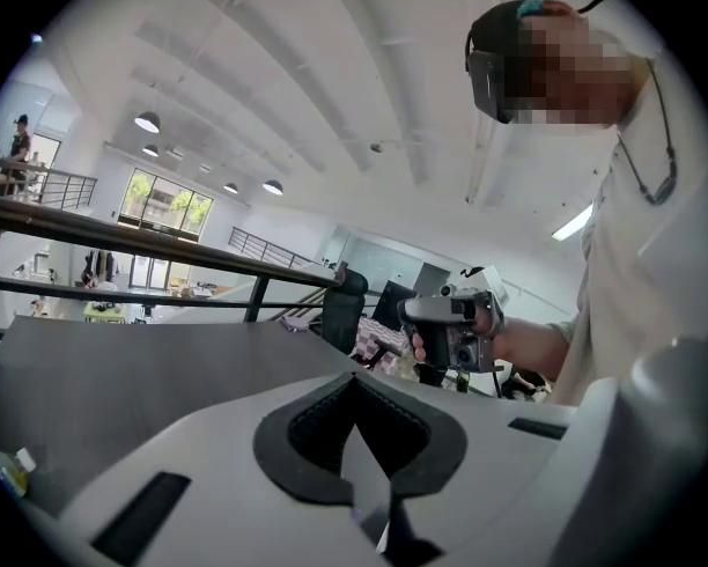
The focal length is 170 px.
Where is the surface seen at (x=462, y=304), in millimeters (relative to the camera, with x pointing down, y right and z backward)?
(26, 130, -190)

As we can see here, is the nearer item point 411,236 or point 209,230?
point 411,236

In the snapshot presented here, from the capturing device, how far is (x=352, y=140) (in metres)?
2.944

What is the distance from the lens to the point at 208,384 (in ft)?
1.078

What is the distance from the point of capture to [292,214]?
491.7cm

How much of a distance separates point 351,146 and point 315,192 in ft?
6.034

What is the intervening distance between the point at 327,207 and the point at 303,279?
389.5 centimetres

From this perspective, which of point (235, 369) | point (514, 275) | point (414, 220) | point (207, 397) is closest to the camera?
point (207, 397)

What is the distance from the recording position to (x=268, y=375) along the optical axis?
47.7 centimetres

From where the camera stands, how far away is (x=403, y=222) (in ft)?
11.723

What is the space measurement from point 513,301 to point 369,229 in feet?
10.750

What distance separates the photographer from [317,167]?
13.919ft

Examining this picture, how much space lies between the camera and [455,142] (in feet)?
6.625

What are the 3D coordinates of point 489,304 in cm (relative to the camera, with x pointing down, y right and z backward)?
(2.8, 18.0, -19.6)

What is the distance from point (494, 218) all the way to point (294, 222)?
5.002 meters

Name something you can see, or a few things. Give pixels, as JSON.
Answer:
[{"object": "table", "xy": [126, 384]}]

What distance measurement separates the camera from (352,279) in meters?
1.248

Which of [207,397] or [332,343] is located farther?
[332,343]
